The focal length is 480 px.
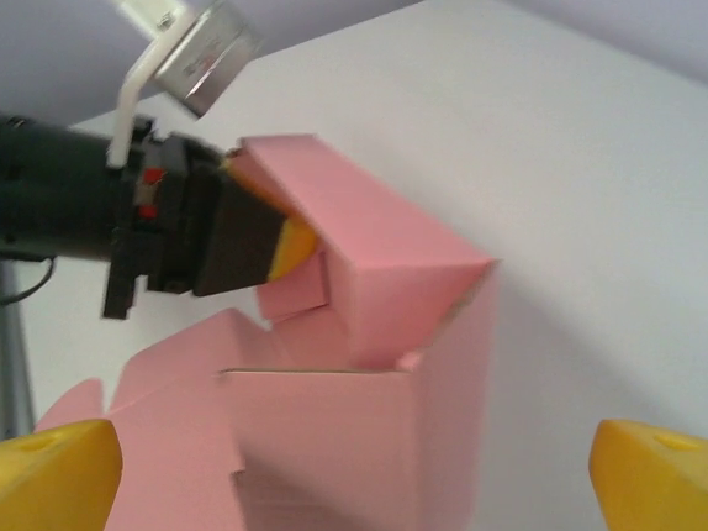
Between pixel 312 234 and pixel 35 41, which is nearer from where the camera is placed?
pixel 312 234

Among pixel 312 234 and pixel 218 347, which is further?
pixel 218 347

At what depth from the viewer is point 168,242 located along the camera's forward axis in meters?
0.21

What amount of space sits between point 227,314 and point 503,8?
0.58 metres

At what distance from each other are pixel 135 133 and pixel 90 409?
220 mm

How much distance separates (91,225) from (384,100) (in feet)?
1.34

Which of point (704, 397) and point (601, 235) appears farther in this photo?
point (601, 235)

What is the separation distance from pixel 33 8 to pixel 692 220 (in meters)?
0.71

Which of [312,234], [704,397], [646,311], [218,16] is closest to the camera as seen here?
[218,16]

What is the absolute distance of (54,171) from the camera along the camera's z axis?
190 millimetres

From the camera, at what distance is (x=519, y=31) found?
0.61m

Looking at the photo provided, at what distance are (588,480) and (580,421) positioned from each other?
34 millimetres

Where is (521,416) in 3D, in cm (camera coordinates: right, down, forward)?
(10.3, 9.3, 29.7)

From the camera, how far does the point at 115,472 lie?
9.2 cm

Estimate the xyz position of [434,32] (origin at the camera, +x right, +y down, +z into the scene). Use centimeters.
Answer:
(10.8, -31.2, 63.6)

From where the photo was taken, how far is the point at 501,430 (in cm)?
29.3

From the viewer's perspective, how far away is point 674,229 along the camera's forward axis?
1.239ft

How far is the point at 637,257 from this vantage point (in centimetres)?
36.4

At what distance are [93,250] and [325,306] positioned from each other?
0.393 feet

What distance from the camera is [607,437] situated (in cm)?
9.0

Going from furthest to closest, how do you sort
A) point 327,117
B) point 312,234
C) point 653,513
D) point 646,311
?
point 327,117 → point 646,311 → point 312,234 → point 653,513

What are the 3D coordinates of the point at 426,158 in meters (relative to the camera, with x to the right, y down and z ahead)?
(0.070, -0.104, 0.468)

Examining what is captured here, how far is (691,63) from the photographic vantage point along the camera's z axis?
52.4 cm
